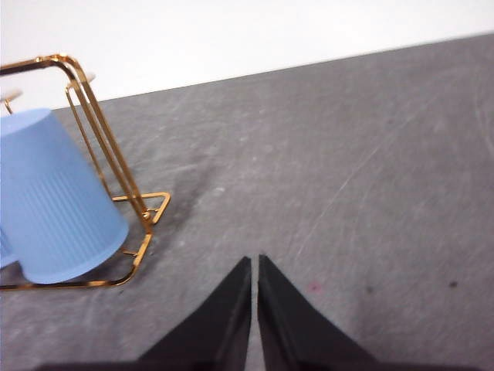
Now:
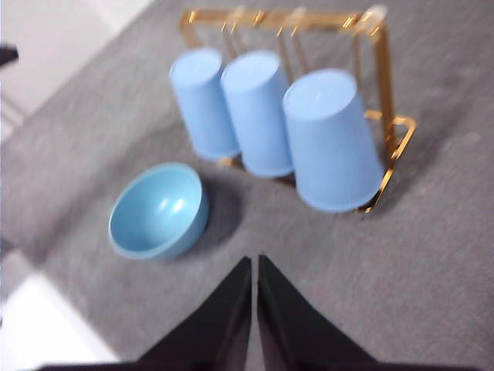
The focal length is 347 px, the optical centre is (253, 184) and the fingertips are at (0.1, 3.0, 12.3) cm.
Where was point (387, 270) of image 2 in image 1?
[150, 335]
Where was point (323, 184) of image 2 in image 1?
[48, 240]
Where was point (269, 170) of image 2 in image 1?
out of view
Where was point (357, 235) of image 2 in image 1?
[115, 311]
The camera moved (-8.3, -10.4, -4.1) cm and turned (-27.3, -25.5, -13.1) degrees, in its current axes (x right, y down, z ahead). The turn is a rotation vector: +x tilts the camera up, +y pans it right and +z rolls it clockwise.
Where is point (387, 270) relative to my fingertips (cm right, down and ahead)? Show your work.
Match in image 1: (150, 335)
Lens distortion: small
Without the rotation = (150, 335) rotated by (27.3, 25.5, 13.1) degrees = (301, 151)
Disparity in y = 151 - 270 = -119 px
Pixels from centre = 151 - 184 = -33 px
Depth = (focal length · move down - pixels from centre · move ahead) / disparity = (347 · (-10.4) - (-33) · (-4.1)) / (-119) = (-3608.8 - 135.3) / (-119) = -3744.1 / (-119) = 31.5 cm
Right of the camera ≈ 12.0 cm
Down from the camera ≈ 7.7 cm
From the fingertips = (right, down, depth) - fingertips = (12.0, 7.7, 31.5) - (0.1, 3.0, 12.3) = (11.9, 4.7, 19.2) cm
Between the fingers? no
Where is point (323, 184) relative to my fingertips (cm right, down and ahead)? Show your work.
Match in image 1: (48, 240)
Lens distortion: small
Without the rotation = (48, 240) rotated by (27.3, 25.5, 13.1) degrees = (229, 45)
Disparity in y = 45 - 184 = -139 px
Pixels from centre = 45 - 184 = -139 px
Depth = (focal length · move down - pixels from centre · move ahead) / disparity = (347 · (-10.4) - (-139) · (-4.1)) / (-139) = (-3608.8 - 569.9) / (-139) = -4178.7 / (-139) = 30.1 cm
Right of the camera = (x - centre x) · depth / focal length = (323 - 253) · 30.1 / 347 = 6.1 cm
Down from the camera = (y - centre y) · depth / focal length = (184 - 184) · 30.1 / 347 = 0.0 cm
From the fingertips = (right, down, depth) - fingertips = (6.1, 0.0, 30.1) - (0.1, 3.0, 12.3) = (6.0, -3.0, 17.8) cm
Between the fingers? no
